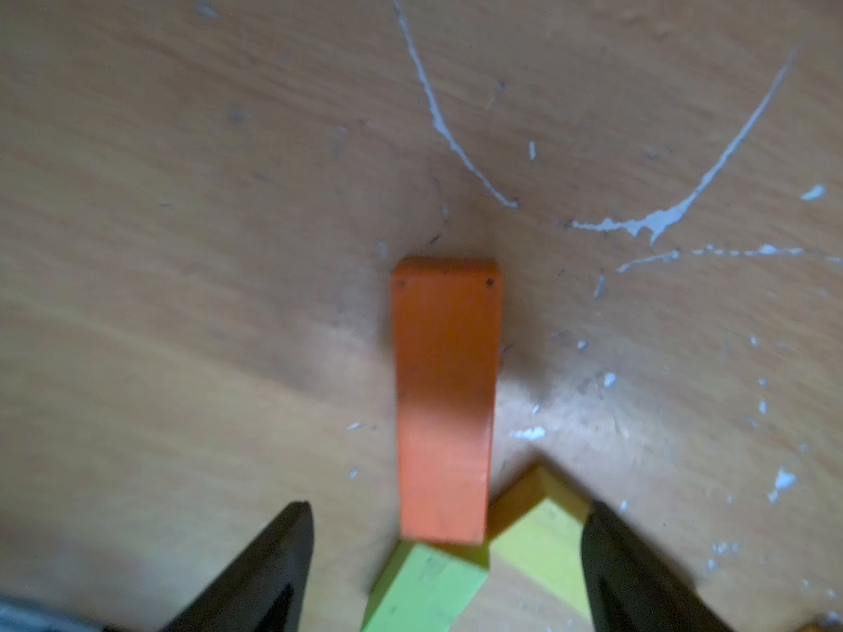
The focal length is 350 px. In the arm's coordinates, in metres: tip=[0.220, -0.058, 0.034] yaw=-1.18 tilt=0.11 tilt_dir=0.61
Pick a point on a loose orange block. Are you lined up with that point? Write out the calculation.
Loose orange block: at (443, 395)
Where the gripper would land: (440, 476)
Offset right in the image ≈ 0.001 m
Offset up in the image ≈ 0.027 m
Image right, in the arm's axes = (cos(yaw), sin(yaw)) = (cos(-1.18), sin(-1.18)) = (0.381, -0.925)
Image up, in the arm's axes = (-sin(yaw), cos(yaw)) = (0.925, 0.381)
Move = offset right * image right + offset up * image up = 0.001 * (0.381, -0.925) + 0.027 * (0.925, 0.381) = (0.025, 0.009) m
Target = tip + move = (0.220, -0.058) + (0.025, 0.009) = (0.245, -0.049) m
Length of the move = sqrt(0.025^2 + 0.009^2) = 0.027 m
Lined up (within 0.02 m)? 0.027 >= 0.02, so no
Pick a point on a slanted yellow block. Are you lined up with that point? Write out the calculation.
Slanted yellow block: at (540, 531)
Where the gripper would land: (440, 476)
Offset right in the image ≈ 0.033 m
Offset up in the image ≈ -0.024 m
Image right, in the arm's axes = (cos(yaw), sin(yaw)) = (cos(-1.18), sin(-1.18)) = (0.381, -0.925)
Image up, in the arm's axes = (-sin(yaw), cos(yaw)) = (0.925, 0.381)
Move = offset right * image right + offset up * image up = 0.033 * (0.381, -0.925) + (-0.024) * (0.925, 0.381) = (-0.010, -0.040) m
Target = tip + move = (0.220, -0.058) + (-0.010, -0.040) = (0.210, -0.098) m
Length of the move = sqrt((-0.010)^2 + (-0.040)^2) = 0.041 m
Lined up (within 0.02 m)? 0.041 >= 0.02, so no
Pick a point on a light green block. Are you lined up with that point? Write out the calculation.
Light green block: at (423, 589)
Where the gripper would land: (440, 476)
Offset right in the image ≈ -0.006 m
Offset up in the image ≈ -0.052 m
Image right, in the arm's axes = (cos(yaw), sin(yaw)) = (cos(-1.18), sin(-1.18)) = (0.381, -0.925)
Image up, in the arm's axes = (-sin(yaw), cos(yaw)) = (0.925, 0.381)
Move = offset right * image right + offset up * image up = -0.006 * (0.381, -0.925) + (-0.052) * (0.925, 0.381) = (-0.050, -0.014) m
Target = tip + move = (0.220, -0.058) + (-0.050, -0.014) = (0.170, -0.072) m
Length of the move = sqrt((-0.050)^2 + (-0.014)^2) = 0.052 m
Lined up (within 0.02 m)? 0.052 >= 0.02, so no
